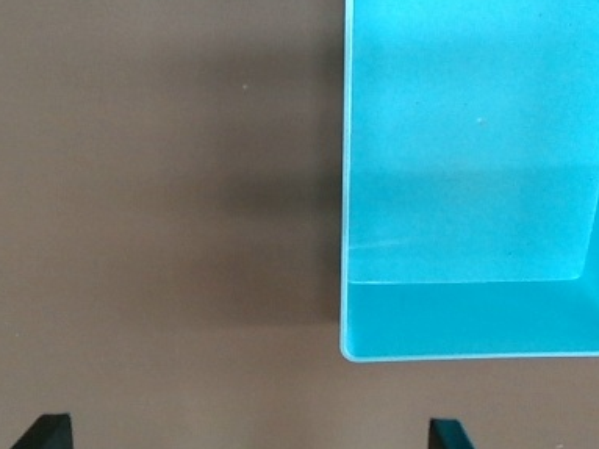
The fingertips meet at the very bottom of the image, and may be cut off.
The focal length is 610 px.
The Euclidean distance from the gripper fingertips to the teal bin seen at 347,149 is 26.0 cm.
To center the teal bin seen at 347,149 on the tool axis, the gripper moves 4.7 cm to the right and 7.4 cm up.
